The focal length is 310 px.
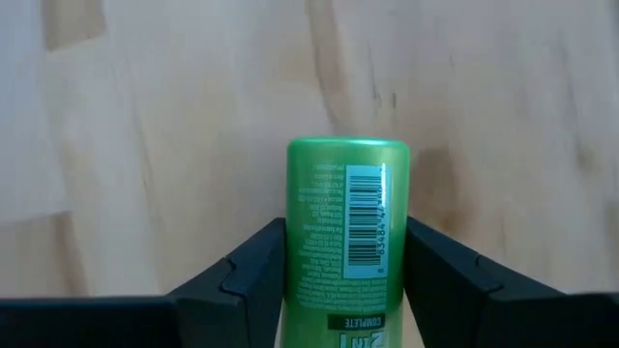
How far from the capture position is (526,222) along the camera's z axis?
0.11 m

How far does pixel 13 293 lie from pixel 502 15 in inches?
8.97

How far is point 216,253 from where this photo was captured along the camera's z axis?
0.12 metres

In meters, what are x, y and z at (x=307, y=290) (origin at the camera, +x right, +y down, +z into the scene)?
(-0.002, 0.030, 0.081)

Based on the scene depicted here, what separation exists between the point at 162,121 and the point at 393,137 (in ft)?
0.30

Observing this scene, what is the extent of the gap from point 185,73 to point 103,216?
0.07m

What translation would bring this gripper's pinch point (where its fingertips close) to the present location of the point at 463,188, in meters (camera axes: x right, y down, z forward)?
(0.041, -0.013, 0.001)

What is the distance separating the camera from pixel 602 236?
10.5 centimetres

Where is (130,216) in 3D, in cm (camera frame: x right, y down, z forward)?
(-7.7, 1.7, 12.9)

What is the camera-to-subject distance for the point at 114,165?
128mm

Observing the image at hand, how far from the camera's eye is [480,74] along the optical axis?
0.351ft

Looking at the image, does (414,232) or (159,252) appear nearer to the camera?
(414,232)

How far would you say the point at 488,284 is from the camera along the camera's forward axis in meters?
0.06

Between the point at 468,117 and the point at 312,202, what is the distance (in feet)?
0.22

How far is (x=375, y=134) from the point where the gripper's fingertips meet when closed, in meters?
0.04

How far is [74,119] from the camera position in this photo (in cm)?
13.0

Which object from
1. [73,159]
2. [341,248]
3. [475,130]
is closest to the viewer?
[341,248]

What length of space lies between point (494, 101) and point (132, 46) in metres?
0.14

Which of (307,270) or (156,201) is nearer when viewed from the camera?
(307,270)

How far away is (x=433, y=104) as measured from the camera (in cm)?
11.0

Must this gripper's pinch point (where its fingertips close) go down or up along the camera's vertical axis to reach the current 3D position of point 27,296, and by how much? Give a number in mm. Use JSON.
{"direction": "down", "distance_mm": 36}

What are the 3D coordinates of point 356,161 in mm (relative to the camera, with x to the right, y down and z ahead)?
(10, -3, 79)

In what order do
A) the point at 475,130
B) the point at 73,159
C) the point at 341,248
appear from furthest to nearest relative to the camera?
the point at 73,159, the point at 475,130, the point at 341,248

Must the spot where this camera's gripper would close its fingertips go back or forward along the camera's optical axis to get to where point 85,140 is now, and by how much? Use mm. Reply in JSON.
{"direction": "forward", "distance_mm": 20}

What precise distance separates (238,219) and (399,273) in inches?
2.57

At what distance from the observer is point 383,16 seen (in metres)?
0.11

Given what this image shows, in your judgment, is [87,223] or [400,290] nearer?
[400,290]
